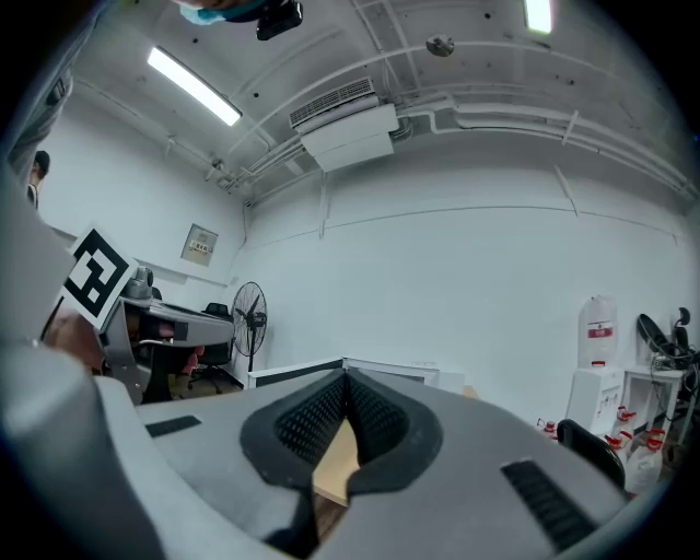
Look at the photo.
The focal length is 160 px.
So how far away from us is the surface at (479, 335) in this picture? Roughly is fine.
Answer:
0.9 m
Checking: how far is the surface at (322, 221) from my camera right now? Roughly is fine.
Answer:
1.7 m
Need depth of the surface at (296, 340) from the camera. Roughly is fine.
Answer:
1.5 m
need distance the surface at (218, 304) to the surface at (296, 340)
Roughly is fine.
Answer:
1.4 m
